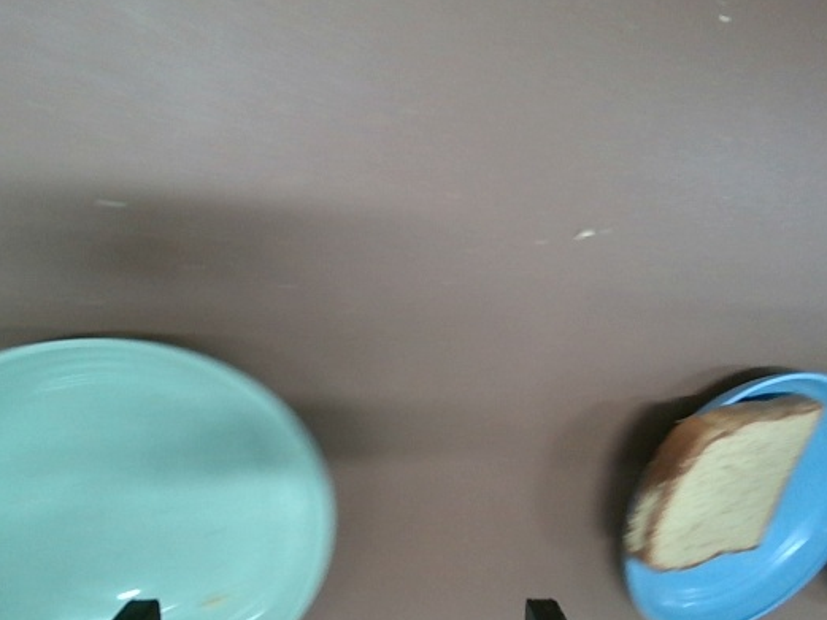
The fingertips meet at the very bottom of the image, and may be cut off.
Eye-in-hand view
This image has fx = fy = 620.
Measured along the approach axis, the fingertips are short of the blue plate @ <726, 593> by 26 cm.
The bread slice is located 28 cm from the end effector's fingertips.
Relative to the jaws, the side-to-side position of the blue plate @ <726, 593> is 25 cm right.
